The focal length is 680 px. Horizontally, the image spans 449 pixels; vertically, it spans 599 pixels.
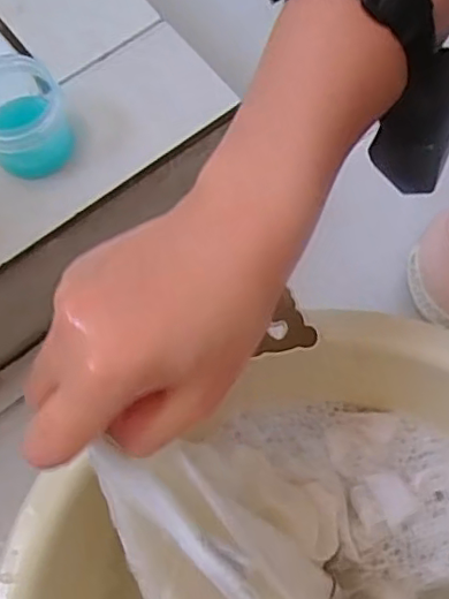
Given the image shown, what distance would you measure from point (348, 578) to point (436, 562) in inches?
2.19

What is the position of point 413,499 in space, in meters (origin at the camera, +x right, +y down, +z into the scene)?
(0.119, 0.126, 0.419)

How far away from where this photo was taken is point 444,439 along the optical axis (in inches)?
17.05

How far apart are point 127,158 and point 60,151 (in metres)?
0.040

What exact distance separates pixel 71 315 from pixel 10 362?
0.945ft

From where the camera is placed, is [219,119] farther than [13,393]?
No

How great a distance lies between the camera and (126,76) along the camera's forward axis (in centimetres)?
45.3

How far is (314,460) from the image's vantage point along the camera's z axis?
43.4 centimetres

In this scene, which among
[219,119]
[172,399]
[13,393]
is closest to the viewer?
[172,399]

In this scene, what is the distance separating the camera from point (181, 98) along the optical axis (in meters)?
0.443

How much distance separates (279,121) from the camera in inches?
10.72

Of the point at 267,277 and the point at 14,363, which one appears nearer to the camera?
the point at 267,277

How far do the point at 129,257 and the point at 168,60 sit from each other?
0.788 feet

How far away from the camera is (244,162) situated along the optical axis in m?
0.270

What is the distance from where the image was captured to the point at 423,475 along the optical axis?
428mm

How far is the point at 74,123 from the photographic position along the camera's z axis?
1.413 feet

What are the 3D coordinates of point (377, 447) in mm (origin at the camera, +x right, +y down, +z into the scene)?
(98, 95, 429)

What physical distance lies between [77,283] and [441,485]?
28.7 centimetres

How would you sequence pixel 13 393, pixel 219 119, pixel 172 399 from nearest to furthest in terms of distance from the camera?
pixel 172 399 < pixel 219 119 < pixel 13 393

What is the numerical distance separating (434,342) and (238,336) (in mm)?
163

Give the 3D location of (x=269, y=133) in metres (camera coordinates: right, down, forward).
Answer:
(0.018, -0.065, 0.272)

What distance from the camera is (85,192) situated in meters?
0.415

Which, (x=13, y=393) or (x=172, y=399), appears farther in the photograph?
(x=13, y=393)
